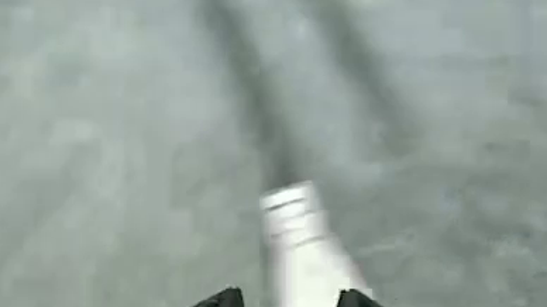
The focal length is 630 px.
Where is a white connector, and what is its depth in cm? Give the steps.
Location: (312, 266)
Edges: (272, 292), (346, 255)
Size in pixels = sqrt((346 - 272)**2 + (292 - 255)**2) = 83 px
Actual size ~ 2.3 cm
Distance from the camera = focal length * actual size / size in pixels = 630 * 2.3 / 83 = 17.5 cm
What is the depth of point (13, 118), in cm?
15.6
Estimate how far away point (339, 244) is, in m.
0.18
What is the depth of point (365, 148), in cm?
17.5
